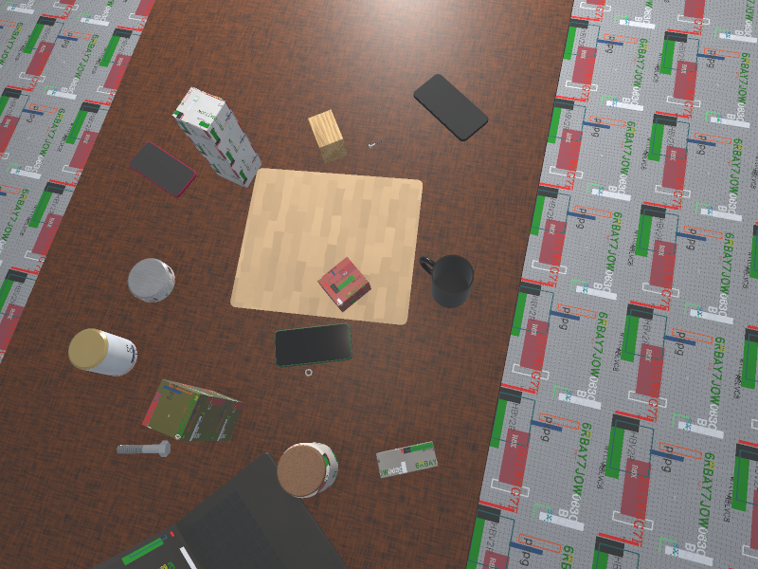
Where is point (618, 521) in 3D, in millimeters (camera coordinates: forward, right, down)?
(1593, 702, 693)

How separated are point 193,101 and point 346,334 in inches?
19.61

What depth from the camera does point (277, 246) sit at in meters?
1.105

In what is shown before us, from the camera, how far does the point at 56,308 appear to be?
110.9 centimetres

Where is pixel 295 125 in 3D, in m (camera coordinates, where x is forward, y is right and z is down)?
(1.180, -0.182, -0.345)

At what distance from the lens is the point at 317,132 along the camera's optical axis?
109.6 centimetres

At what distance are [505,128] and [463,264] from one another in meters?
0.344

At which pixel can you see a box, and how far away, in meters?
(218,136), 0.974 meters

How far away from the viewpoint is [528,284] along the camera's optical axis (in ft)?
5.939

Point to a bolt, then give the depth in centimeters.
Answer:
(146, 449), 99.5 centimeters

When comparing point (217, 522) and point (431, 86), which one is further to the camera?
point (431, 86)

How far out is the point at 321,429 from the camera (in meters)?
0.998

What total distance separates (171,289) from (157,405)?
0.327 metres

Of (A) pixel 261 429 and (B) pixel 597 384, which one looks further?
(B) pixel 597 384

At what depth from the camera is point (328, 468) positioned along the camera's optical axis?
0.881 m

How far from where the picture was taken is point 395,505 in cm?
95.1

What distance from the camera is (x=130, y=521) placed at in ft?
3.221

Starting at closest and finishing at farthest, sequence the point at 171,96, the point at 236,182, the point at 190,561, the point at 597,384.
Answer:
the point at 190,561 → the point at 236,182 → the point at 171,96 → the point at 597,384

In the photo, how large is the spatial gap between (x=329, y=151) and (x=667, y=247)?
4.187 ft
